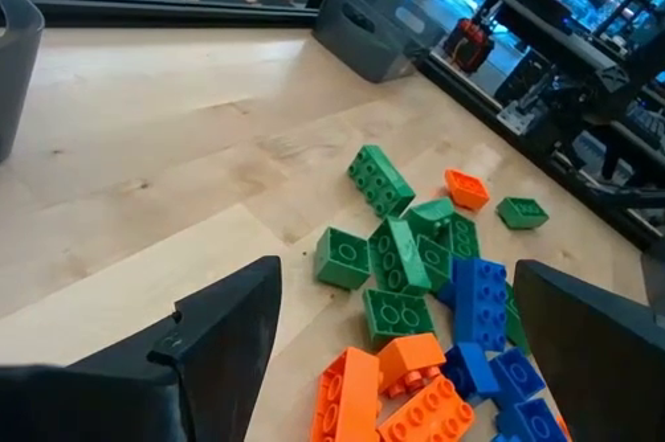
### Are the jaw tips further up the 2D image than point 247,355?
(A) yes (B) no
(A)

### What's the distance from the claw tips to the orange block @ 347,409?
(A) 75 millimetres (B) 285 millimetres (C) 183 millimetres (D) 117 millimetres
(D)

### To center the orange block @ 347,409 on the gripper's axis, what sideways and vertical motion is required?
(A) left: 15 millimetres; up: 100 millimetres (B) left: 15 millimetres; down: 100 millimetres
(B)

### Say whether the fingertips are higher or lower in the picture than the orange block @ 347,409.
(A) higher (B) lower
(A)

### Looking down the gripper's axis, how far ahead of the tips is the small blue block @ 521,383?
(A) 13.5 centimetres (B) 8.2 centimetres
(A)

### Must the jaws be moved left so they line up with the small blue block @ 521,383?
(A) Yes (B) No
(B)

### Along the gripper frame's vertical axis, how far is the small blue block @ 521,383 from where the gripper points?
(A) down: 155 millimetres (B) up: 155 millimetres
(A)

